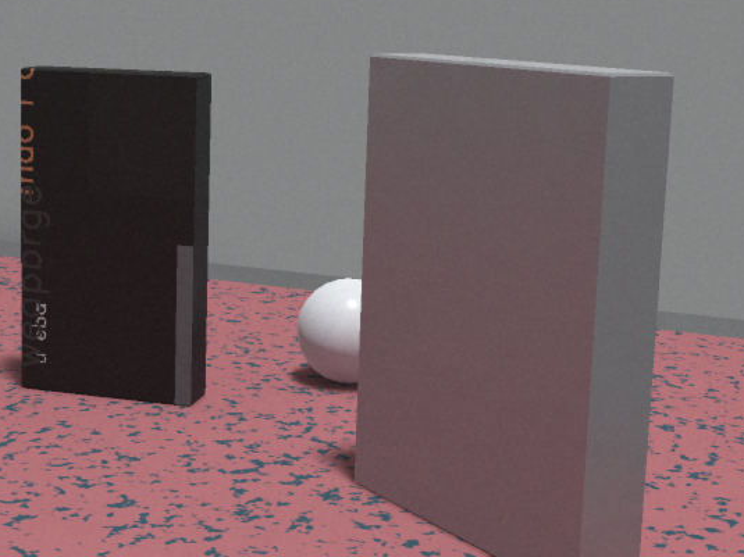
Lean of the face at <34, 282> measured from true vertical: 0°
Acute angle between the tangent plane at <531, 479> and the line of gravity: 0°
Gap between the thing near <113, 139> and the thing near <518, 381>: 93 mm
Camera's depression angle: 11°
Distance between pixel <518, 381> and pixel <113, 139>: 193 mm
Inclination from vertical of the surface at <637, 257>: 0°
